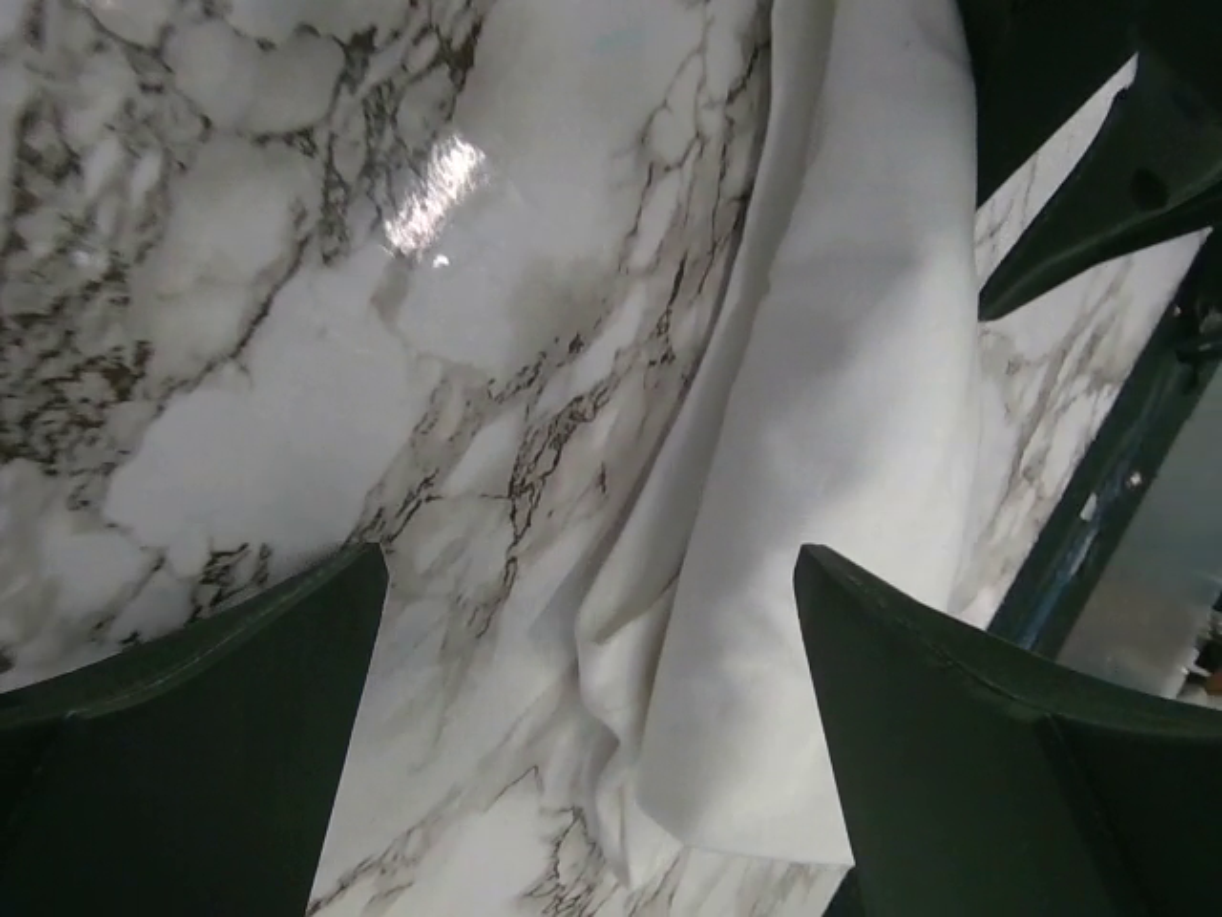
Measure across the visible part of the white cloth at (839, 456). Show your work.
Physical size ≈ 7.6 cm
Edge pixels: (683, 406), (969, 498)
Size in the image = √((969 - 683)² + (498 - 406)²) = 300 px
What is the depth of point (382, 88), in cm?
12.8
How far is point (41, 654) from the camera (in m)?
0.122
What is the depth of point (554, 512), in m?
0.182
